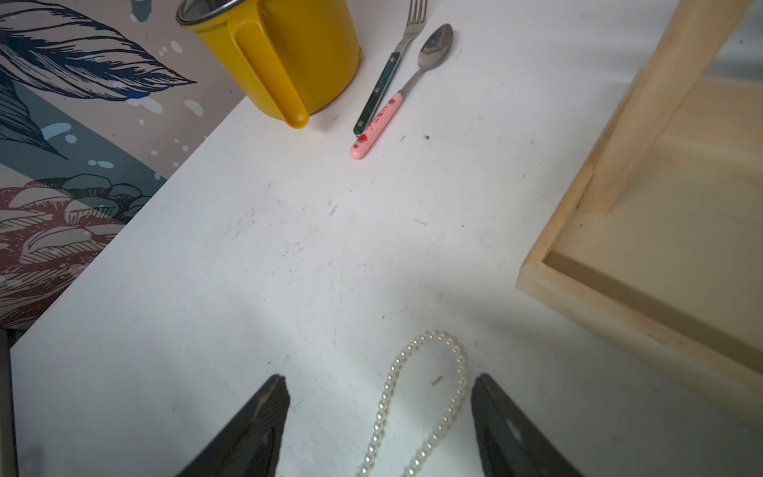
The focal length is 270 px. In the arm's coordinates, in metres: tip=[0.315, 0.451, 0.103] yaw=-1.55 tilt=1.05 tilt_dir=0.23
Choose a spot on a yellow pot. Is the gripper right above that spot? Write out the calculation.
Yellow pot: at (284, 45)
Where the gripper would land: (425, 399)
Error right in the picture ≈ -0.096 m
Error up in the picture ≈ 0.273 m
Picture right, in the arm's axes = (cos(yaw), sin(yaw)) = (cos(-1.55), sin(-1.55)) = (0.021, -1.000)
Picture up, in the arm's axes = (-sin(yaw), cos(yaw)) = (1.000, 0.021)
Move = error right × picture right + error up × picture up = -0.096 × (0.021, -1.000) + 0.273 × (1.000, 0.021) = (0.271, 0.102) m
Goal = tip + move = (0.315, 0.451) + (0.271, 0.102) = (0.586, 0.553) m
Length of the move = √(0.271² + 0.102²) = 0.290 m
Lined up (within 0.02 m)? 0.290 ≥ 0.02, so no
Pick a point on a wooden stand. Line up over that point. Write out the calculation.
Wooden stand: at (645, 259)
Where the gripper would land: (425, 399)
Error right in the picture ≈ 0.134 m
Error up in the picture ≈ 0.065 m
Picture right, in the arm's axes = (cos(yaw), sin(yaw)) = (cos(-1.55), sin(-1.55)) = (0.021, -1.000)
Picture up, in the arm's axes = (-sin(yaw), cos(yaw)) = (1.000, 0.021)
Move = error right × picture right + error up × picture up = 0.134 × (0.021, -1.000) + 0.065 × (1.000, 0.021) = (0.068, -0.133) m
Goal = tip + move = (0.315, 0.451) + (0.068, -0.133) = (0.383, 0.318) m
Length of the move = √(0.068² + (-0.133)²) = 0.149 m
Lined up before moving (within 0.02 m)? 0.149 ≥ 0.02, so no
